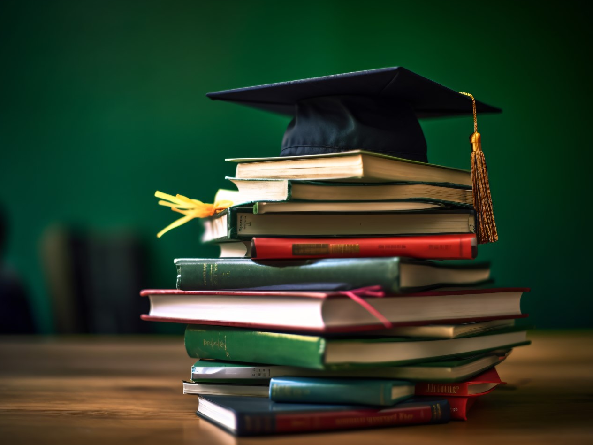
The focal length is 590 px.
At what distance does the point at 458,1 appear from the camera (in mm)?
2260

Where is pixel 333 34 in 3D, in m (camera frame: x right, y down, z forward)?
(0.15, -0.74, 2.31)

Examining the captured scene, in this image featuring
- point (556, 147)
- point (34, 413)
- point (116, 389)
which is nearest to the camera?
point (34, 413)

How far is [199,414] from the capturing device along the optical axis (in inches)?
27.2

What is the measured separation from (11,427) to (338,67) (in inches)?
74.7

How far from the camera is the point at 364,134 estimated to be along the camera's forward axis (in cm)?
77

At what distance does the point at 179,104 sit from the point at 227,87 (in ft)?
0.67

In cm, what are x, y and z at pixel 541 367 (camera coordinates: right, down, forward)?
(45, 27, 106)

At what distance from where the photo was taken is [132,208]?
2405 mm

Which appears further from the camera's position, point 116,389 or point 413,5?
point 413,5

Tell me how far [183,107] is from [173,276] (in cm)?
69

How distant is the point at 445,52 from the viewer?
2247 millimetres

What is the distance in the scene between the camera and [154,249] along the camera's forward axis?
94.7 inches

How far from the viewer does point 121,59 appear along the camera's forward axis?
244 cm

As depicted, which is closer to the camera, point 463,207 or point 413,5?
point 463,207

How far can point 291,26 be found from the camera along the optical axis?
2.33 m

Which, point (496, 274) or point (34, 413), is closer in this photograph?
point (34, 413)

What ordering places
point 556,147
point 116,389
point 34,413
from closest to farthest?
point 34,413 < point 116,389 < point 556,147

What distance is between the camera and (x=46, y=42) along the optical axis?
2.47 metres

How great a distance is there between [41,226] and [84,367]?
1.48 m

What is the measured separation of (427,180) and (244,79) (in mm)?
1723

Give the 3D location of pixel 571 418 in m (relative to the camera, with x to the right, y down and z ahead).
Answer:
(0.31, 0.22, 0.66)

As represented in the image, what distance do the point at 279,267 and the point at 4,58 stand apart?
2282 millimetres
